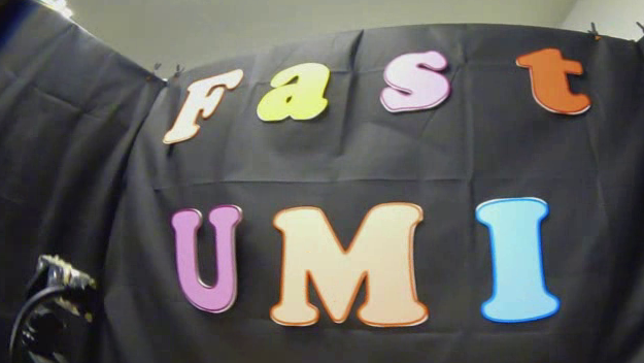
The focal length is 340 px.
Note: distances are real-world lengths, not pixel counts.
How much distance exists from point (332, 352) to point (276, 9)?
2.511 metres

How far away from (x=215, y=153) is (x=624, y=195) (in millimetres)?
1149

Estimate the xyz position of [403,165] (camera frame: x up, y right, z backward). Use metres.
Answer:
(0.046, 0.197, -0.793)

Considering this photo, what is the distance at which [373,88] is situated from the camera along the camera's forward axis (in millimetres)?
927

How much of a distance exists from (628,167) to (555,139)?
0.214 metres

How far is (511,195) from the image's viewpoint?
66.7 cm

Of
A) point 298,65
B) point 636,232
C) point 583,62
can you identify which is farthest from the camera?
point 298,65

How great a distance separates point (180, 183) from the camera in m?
1.003

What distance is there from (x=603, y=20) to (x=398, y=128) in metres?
1.544

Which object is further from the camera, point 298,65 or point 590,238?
point 298,65

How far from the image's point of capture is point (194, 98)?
119.6cm

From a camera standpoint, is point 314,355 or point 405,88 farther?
point 405,88

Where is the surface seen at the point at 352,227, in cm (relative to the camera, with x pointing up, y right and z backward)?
(-12.1, 7.1, -76.2)

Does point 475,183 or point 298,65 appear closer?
point 475,183

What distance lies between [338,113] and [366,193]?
29.0 cm

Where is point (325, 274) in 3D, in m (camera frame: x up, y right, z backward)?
(-0.238, 0.000, -0.734)

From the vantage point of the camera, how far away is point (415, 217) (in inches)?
28.74

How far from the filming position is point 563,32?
2.618 ft

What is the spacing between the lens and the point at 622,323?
45.2 cm

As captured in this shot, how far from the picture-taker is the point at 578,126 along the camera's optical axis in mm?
665

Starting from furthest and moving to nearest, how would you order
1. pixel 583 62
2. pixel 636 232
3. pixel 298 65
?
pixel 298 65, pixel 583 62, pixel 636 232

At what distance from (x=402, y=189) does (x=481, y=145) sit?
0.236m

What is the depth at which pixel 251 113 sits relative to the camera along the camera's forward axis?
1.032 metres
